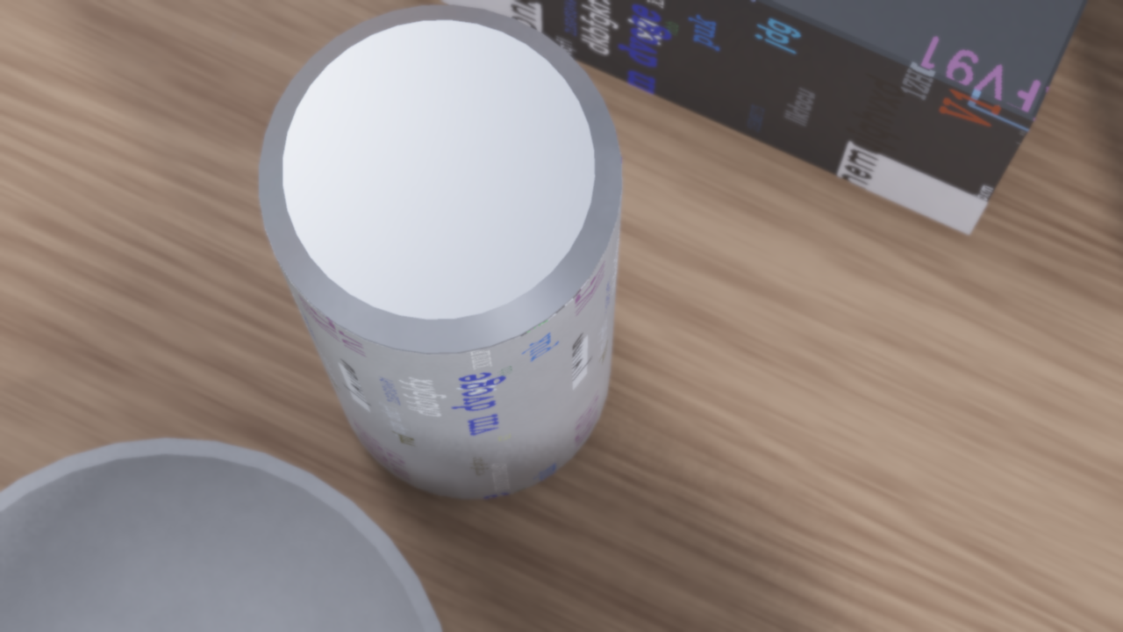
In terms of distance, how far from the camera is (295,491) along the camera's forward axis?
0.462m

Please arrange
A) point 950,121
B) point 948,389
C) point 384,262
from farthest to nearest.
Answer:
1. point 948,389
2. point 950,121
3. point 384,262

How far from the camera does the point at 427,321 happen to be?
0.355 meters

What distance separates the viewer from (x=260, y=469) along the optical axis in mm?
461

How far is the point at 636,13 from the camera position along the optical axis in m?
0.464

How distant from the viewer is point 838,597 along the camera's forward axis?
0.480 meters

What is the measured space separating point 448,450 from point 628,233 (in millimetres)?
84

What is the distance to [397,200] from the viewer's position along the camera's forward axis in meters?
0.359

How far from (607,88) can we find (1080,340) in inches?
4.19

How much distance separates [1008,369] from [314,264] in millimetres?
182

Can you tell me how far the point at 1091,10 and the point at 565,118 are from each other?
0.603 ft

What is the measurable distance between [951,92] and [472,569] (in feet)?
0.431

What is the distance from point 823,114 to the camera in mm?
469

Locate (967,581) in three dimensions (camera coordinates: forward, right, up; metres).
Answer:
(0.480, 0.078, -0.051)

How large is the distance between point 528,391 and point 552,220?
47 mm

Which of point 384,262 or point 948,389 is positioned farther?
point 948,389

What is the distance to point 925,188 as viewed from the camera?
1.581ft

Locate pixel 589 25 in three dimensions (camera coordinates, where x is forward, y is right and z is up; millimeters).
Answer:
(482, 5, 56)

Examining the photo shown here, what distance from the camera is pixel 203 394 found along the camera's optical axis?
19.28 inches

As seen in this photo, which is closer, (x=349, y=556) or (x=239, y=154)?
(x=349, y=556)

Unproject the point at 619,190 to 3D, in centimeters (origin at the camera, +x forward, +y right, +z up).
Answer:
(36.3, 0.8, 1.8)

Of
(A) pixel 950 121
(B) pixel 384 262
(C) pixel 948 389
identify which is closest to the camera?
(B) pixel 384 262
